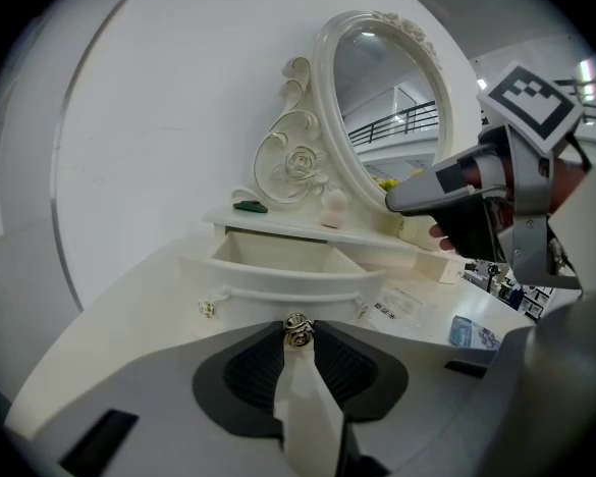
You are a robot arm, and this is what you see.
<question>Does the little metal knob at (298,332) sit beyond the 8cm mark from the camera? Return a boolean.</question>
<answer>True</answer>
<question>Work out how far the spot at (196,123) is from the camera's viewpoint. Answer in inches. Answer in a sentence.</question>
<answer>The range from the camera to the spot at (196,123) is 11.1in.</answer>
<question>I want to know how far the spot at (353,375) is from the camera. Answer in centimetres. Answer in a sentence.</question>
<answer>The spot at (353,375) sits 6.0cm from the camera.</answer>
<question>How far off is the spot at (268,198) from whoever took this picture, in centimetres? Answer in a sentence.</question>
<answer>The spot at (268,198) lies at roughly 27.9cm from the camera.</answer>
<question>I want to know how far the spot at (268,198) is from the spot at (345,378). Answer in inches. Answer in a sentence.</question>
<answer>The segment joining the spot at (268,198) and the spot at (345,378) has a length of 10.8in.</answer>
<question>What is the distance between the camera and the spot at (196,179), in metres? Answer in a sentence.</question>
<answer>In camera coordinates, the spot at (196,179) has a depth of 0.316m.</answer>
